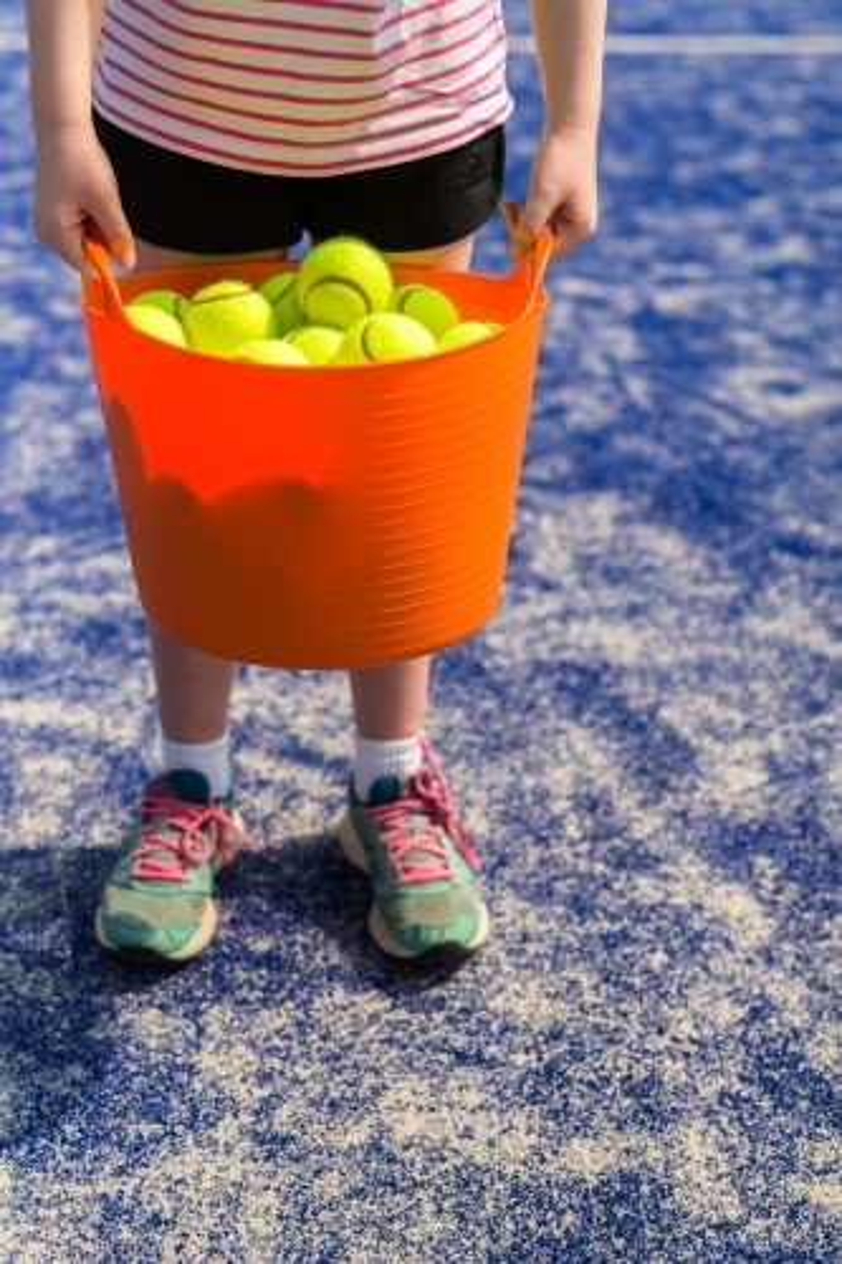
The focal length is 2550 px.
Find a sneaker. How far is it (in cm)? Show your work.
Pixel: (415, 865)
Opposite edges: (390, 777), (443, 954)
Span in the image = sqrt((443 - 390)**2 + (954 - 777)**2) = 185 px
True span ~ 14.7 cm
Distance from the camera = focal length * true span / span in the image = 2550 * 14.7 / 185 = 202.6 cm
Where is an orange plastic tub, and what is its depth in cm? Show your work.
Pixel: (319, 479)
Opposite edges: (117, 479), (517, 479)
Span in the image = 517 - 117 = 400 px
True span ~ 27.4 cm
Distance from the camera = focal length * true span / span in the image = 2550 * 27.4 / 400 = 174.7 cm
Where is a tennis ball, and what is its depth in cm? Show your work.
Pixel: (385, 340)
Opposite edges: (340, 345), (431, 334)
Span in the image = sqrt((431 - 340)**2 + (345 - 334)**2) = 92 px
True span ~ 6.3 cm
Distance from the camera = focal length * true span / span in the image = 2550 * 6.3 / 92 = 174.6 cm
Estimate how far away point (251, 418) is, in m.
1.69
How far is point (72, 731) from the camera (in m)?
2.21
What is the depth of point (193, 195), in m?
1.87
